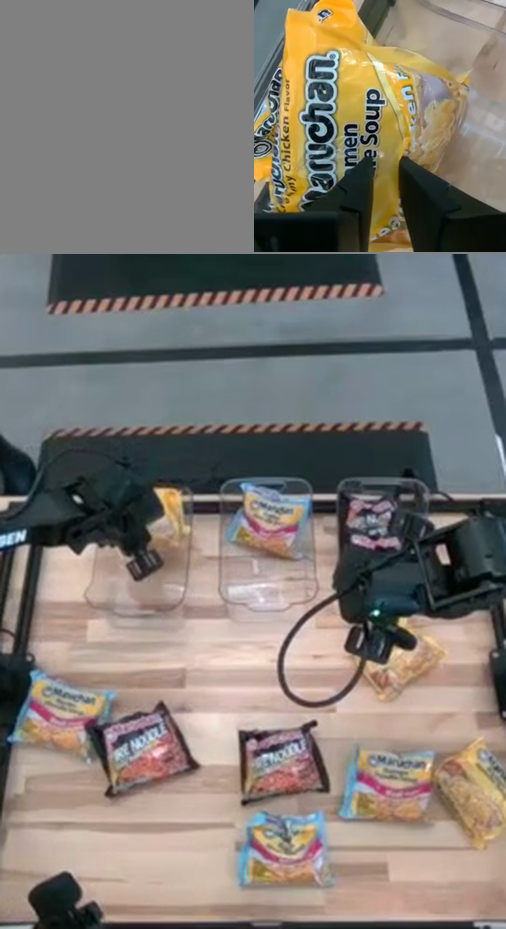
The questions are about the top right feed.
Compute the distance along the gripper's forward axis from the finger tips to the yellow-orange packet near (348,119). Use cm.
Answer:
0.5 centimetres.
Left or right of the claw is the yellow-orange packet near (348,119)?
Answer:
Left.
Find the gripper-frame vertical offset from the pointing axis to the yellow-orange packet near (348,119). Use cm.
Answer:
Up: 2.3 centimetres.
